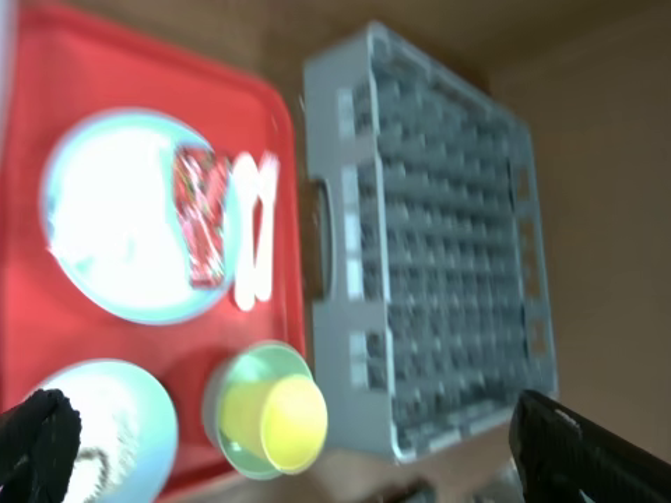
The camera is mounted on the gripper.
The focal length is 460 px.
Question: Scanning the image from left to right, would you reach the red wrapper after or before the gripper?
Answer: Before.

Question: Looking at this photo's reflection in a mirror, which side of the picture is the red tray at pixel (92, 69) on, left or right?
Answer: Right.

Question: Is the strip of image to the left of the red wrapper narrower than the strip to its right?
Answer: Yes.

